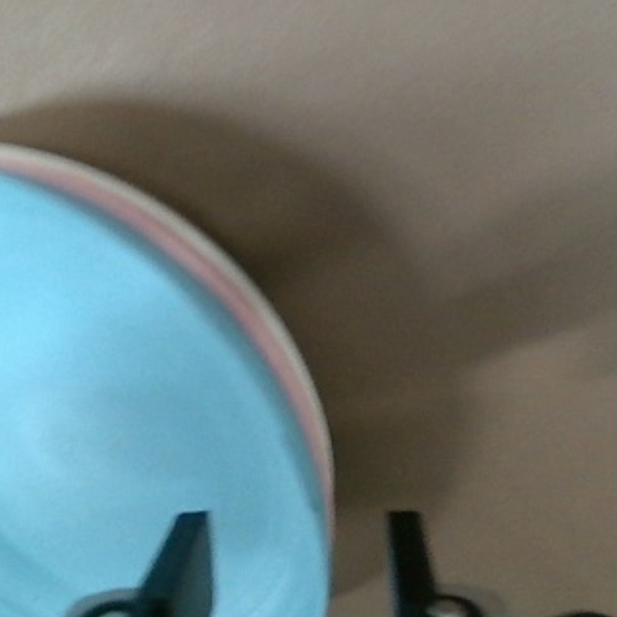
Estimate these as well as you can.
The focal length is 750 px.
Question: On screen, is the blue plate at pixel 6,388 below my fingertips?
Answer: No.

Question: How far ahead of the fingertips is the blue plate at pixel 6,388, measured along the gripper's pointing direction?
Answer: About 7.0 centimetres.

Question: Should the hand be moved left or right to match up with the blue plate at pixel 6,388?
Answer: Easy: left.

